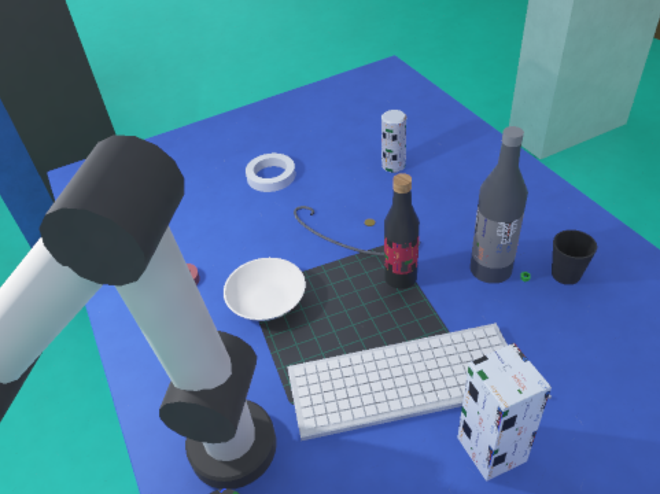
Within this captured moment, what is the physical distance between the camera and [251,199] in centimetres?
133.6

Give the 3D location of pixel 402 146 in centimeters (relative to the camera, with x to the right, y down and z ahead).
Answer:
(15.6, -21.7, 131.9)

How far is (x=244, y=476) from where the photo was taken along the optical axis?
0.856 m

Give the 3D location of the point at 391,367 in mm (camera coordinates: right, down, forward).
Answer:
(99, 193, 984)

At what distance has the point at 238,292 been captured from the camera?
1122mm

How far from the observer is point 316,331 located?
3.494ft

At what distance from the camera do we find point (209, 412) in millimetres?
737

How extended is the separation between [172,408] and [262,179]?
695mm

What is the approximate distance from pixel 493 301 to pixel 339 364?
0.993 ft

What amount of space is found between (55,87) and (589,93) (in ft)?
7.007

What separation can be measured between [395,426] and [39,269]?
22.47 inches

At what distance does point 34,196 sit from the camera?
8.084 ft

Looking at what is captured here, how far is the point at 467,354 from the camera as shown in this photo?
0.989 m

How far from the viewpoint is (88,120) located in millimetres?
1821

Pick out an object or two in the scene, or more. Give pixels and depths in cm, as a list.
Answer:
- cup [571,246]: 110.6 cm
- box [501,410]: 73.2 cm
